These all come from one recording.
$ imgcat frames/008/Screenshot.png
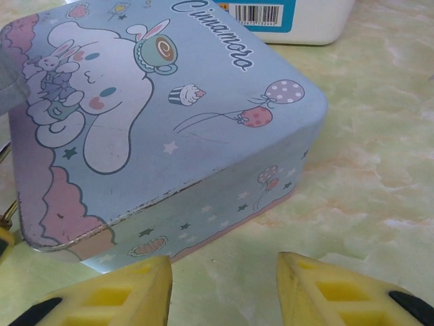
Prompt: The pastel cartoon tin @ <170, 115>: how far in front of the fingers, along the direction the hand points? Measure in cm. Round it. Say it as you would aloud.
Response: four centimetres

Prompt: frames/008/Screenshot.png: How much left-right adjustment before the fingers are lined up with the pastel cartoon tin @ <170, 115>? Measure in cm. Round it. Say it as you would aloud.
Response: left two centimetres

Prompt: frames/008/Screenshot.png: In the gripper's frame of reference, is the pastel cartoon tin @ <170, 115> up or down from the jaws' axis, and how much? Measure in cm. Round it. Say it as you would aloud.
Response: up four centimetres

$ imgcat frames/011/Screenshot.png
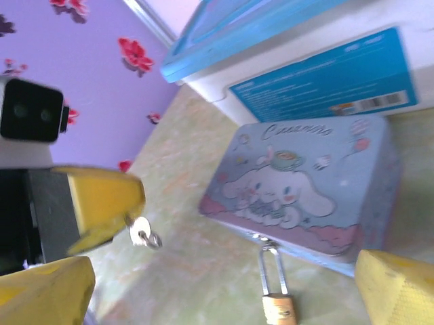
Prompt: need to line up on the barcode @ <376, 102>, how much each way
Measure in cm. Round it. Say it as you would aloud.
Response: right seventeen centimetres, then up one centimetre

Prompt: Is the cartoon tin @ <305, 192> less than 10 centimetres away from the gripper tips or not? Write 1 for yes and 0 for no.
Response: 0

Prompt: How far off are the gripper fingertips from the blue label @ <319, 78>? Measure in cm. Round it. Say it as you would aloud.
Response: twenty-four centimetres

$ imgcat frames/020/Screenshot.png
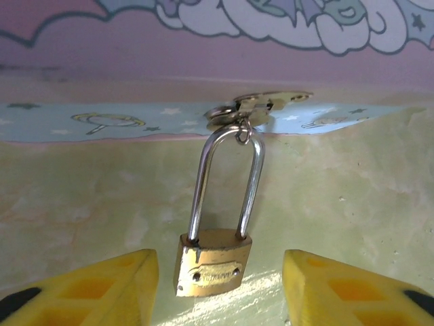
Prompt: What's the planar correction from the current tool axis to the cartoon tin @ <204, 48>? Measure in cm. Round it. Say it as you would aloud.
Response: left zero centimetres, then up seven centimetres

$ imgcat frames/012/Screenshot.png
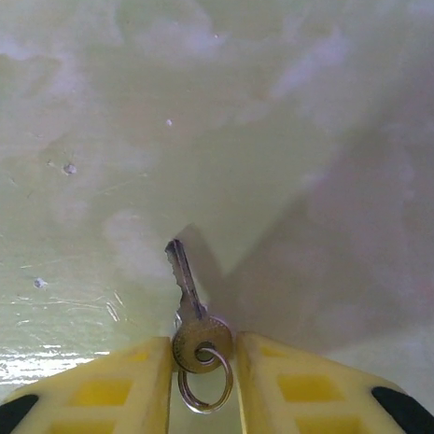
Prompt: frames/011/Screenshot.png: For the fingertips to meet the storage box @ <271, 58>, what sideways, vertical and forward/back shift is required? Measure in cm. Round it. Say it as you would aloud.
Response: right five centimetres, then up six centimetres, then forward twenty-two centimetres

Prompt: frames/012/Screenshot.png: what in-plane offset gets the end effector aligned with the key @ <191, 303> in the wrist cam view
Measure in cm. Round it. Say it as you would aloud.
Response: left zero centimetres, then up one centimetre

